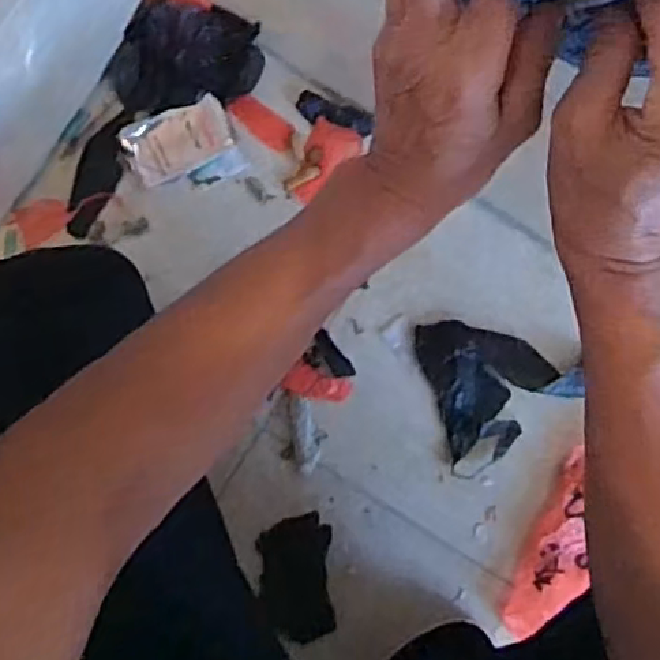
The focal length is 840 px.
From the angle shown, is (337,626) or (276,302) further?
(337,626)

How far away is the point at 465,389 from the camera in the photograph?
31.47 inches

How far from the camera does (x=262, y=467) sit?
77.1cm

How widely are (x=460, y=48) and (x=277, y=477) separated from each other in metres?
0.501

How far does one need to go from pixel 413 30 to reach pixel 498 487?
54.0cm

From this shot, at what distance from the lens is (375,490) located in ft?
2.612

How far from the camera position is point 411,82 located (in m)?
0.370

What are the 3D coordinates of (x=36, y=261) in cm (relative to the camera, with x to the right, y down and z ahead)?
(-18.8, -4.4, 53.7)

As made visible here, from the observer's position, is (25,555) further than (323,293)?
No

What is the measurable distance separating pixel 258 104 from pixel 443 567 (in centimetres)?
46.6

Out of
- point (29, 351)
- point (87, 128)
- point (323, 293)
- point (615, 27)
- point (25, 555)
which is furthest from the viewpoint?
point (87, 128)

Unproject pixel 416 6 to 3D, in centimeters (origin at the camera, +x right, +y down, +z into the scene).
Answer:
(3.8, -14.1, 35.8)

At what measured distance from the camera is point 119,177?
29.87 inches

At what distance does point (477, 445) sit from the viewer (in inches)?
31.81

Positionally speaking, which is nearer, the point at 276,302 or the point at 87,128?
the point at 276,302

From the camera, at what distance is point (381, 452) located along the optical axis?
798 millimetres

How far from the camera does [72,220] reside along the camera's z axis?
0.755 meters

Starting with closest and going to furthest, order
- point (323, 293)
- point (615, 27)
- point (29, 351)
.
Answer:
point (615, 27) → point (323, 293) → point (29, 351)

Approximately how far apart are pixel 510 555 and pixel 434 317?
23.8 centimetres

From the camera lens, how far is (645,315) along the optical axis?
0.373 metres

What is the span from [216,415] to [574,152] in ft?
0.628

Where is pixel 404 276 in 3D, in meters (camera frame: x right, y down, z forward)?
(0.070, -0.051, 0.793)

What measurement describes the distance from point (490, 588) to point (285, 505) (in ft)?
0.687
